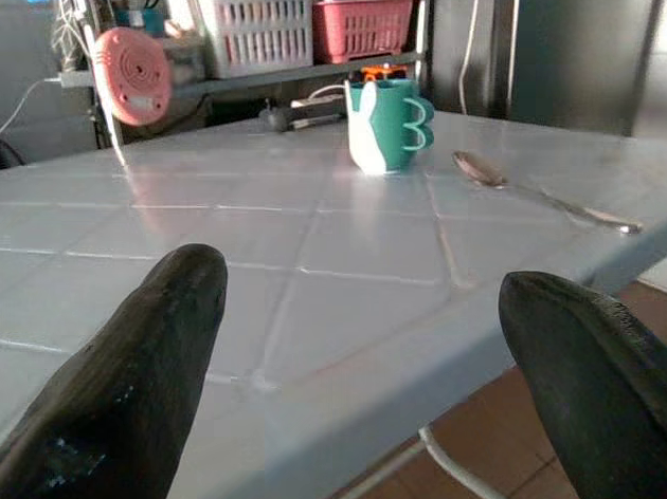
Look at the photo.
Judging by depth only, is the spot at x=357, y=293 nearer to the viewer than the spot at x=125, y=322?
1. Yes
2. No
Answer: 2. No
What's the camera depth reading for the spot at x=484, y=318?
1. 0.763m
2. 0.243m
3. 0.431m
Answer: 2. 0.243m
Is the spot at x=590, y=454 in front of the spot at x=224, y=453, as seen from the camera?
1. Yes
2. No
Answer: 1. Yes
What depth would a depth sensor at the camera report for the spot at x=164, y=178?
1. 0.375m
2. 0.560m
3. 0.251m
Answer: 2. 0.560m
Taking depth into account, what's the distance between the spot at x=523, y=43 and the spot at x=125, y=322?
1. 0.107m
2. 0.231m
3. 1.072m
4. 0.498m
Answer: 3. 1.072m
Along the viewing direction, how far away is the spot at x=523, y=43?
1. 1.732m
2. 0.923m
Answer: 2. 0.923m
